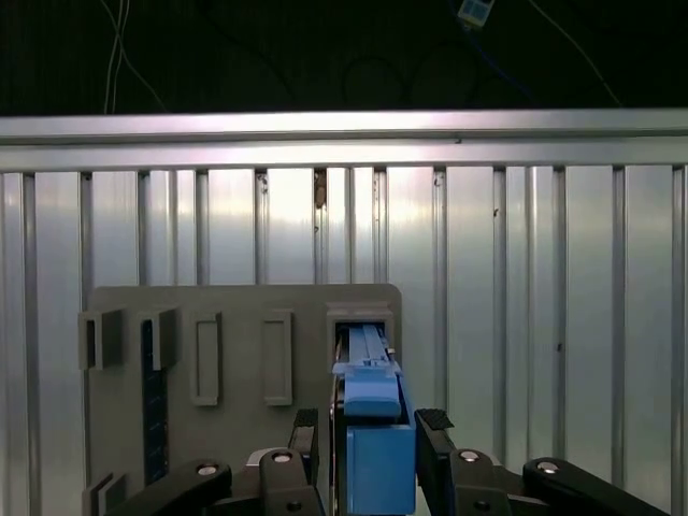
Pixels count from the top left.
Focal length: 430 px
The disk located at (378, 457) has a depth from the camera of 12.7 centimeters.
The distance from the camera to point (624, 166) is 28.4 centimeters.
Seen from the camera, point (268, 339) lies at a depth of 27.2 centimeters.
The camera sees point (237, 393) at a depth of 28.0 centimeters.
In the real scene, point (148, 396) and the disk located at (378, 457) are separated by 18.8 centimeters, point to point.
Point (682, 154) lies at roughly 28.2 centimeters from the camera.
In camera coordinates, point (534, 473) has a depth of 10.7 centimeters.
